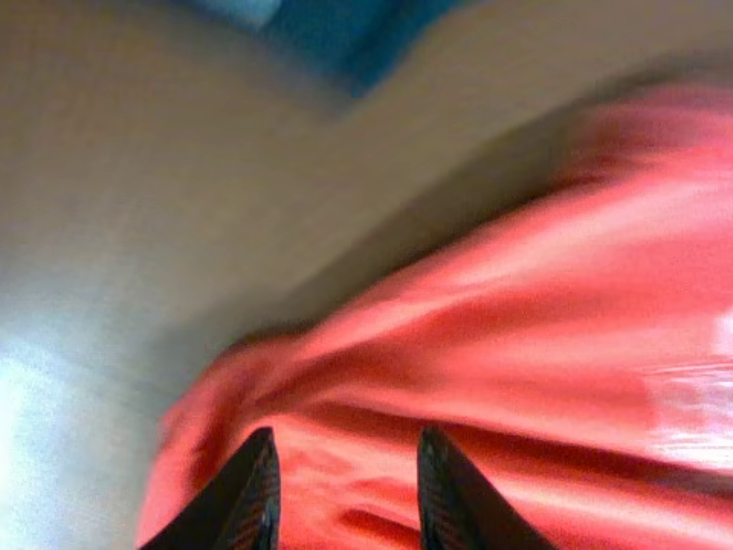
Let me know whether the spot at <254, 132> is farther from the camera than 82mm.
Yes.
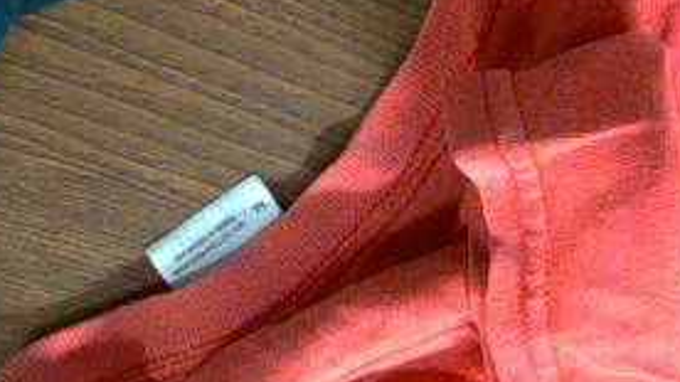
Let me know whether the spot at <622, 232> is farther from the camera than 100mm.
Yes.
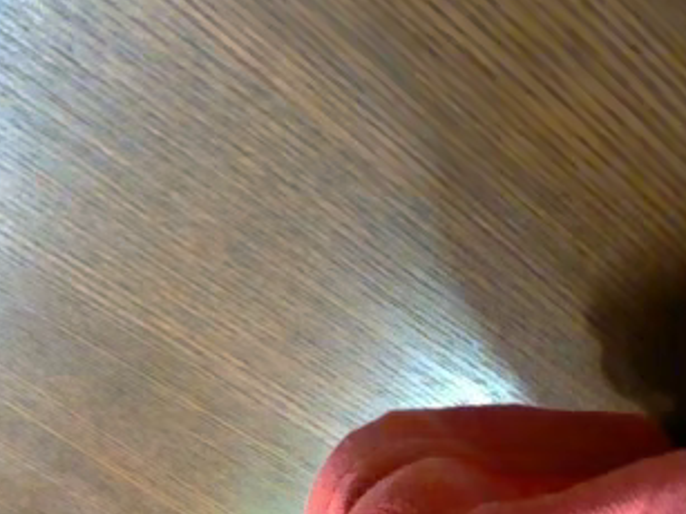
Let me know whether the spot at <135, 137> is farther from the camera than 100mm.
Yes.
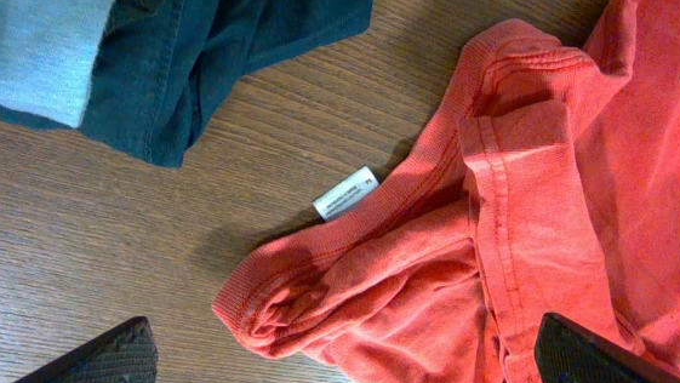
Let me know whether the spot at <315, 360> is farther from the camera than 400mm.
No.
